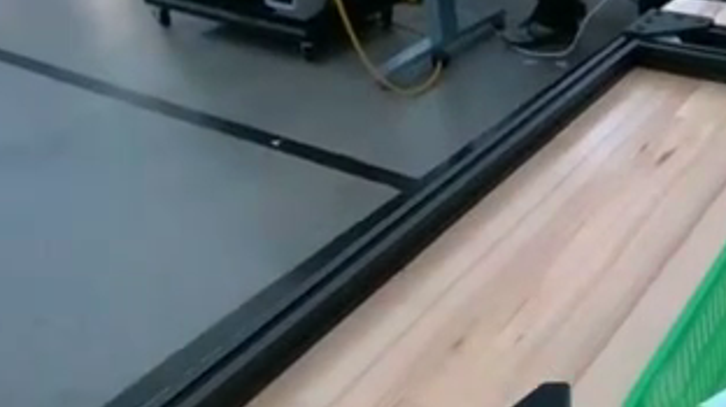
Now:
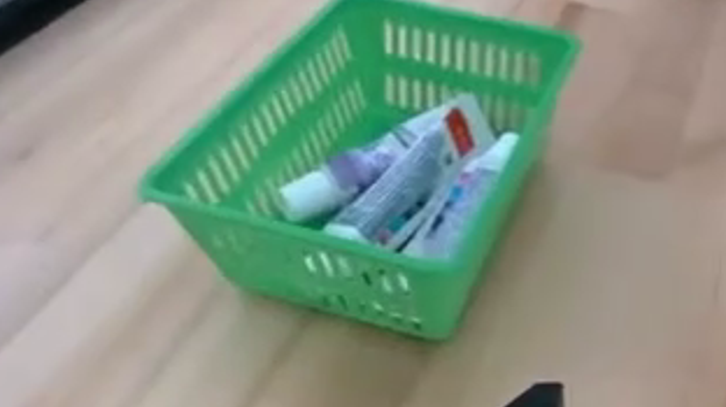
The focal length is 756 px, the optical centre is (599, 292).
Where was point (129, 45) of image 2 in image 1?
[525, 240]
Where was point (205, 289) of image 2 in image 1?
out of view
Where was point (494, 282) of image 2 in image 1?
out of view
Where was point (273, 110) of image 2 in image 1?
[701, 330]
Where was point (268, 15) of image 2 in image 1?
[638, 213]
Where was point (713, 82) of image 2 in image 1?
out of view
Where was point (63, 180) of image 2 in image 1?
[492, 371]
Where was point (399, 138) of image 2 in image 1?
out of view
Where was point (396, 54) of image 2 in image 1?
out of view
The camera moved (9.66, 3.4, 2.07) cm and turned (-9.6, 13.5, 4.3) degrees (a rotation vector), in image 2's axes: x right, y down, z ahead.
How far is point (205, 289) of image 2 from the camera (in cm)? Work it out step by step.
Match in image 1: out of view, so can't triangulate
Depth ≈ 29.0 cm
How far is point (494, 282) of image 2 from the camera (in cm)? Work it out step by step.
Match in image 1: out of view, so can't triangulate
Depth ≈ 30.7 cm
